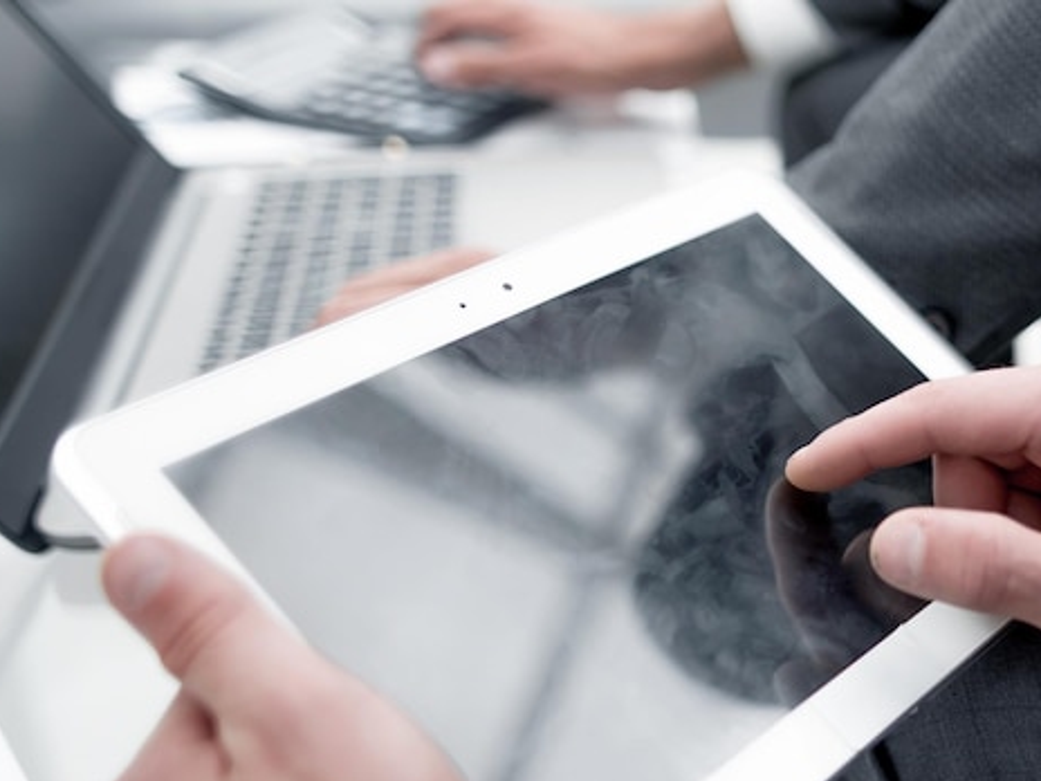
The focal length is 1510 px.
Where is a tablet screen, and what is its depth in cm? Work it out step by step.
Location: (582, 533)
Opposite edges: (312, 640), (918, 378)
Size in the image = sqrt((918 - 312)^2 + (640 - 378)^2) = 660 px
Physical size: about 20.0 cm
Depth = focal length * physical size / size in the image = 1510 * 20.0 / 660 = 45.8 cm
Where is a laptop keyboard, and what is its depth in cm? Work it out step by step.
Location: (324, 250)
Opposite edges: (198, 362), (452, 173)
Size in the image = sqrt((452 - 198)^2 + (362 - 173)^2) = 317 px
Physical size: about 14.3 cm
Depth = focal length * physical size / size in the image = 1510 * 14.3 / 317 = 68.1 cm
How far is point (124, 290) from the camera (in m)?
0.645
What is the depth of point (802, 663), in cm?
44.9
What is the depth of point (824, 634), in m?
0.459
